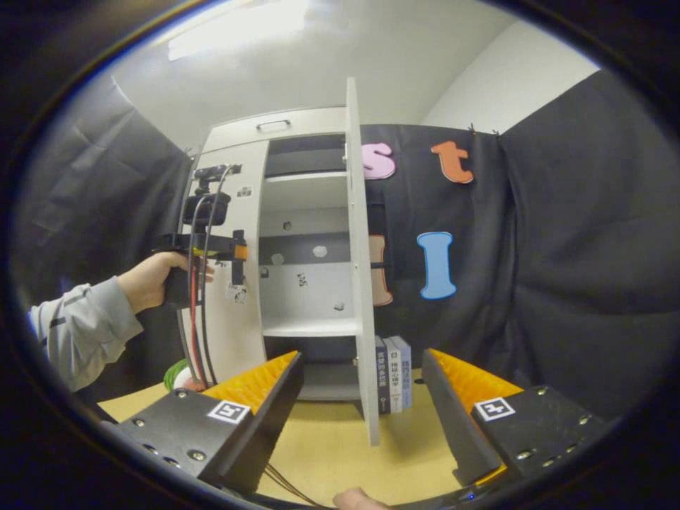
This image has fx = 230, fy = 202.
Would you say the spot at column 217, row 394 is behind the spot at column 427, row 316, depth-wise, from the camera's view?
No.
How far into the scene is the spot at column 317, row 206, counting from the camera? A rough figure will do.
0.81 m.
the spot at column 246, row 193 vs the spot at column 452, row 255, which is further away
The spot at column 452, row 255.
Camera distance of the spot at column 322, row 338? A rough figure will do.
0.80 m.
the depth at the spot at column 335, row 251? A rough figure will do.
0.81 m.
